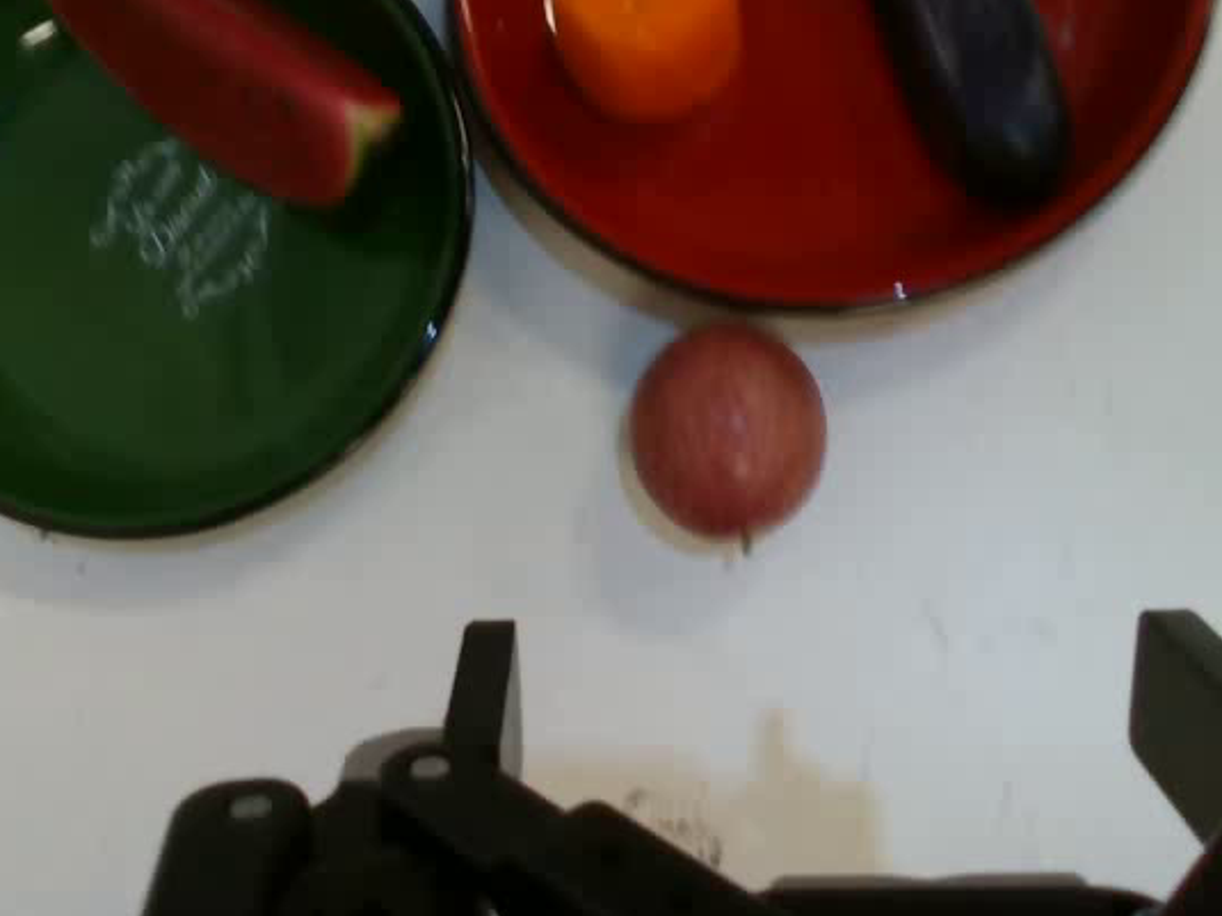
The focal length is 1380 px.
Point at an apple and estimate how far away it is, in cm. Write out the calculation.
Position in the image: (727, 426)
Endpoints: (655, 359), (800, 505)
Span in pixels = √((800 − 655)² + (505 − 359)²) = 206 px
Real span ≈ 6.2 cm
Depth = focal length × real span / span in pixels = 1380 × 6.2 / 206 = 41.5 cm
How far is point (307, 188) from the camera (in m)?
0.439
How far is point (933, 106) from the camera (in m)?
0.443
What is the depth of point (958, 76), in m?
0.435
